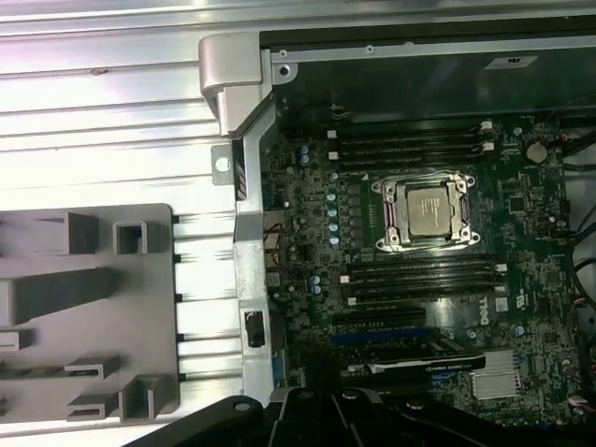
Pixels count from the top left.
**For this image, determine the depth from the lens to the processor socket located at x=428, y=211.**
About 0.353 meters.

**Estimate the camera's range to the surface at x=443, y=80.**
Somewhere near 0.270 meters.

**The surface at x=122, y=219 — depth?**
Roughly 0.367 meters.

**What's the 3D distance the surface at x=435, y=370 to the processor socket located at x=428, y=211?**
0.144 meters or so.

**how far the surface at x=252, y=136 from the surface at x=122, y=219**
Around 0.211 meters, point to point.

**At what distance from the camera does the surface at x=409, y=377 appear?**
Depth: 0.349 meters.

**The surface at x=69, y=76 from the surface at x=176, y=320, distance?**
I get 0.274 meters.

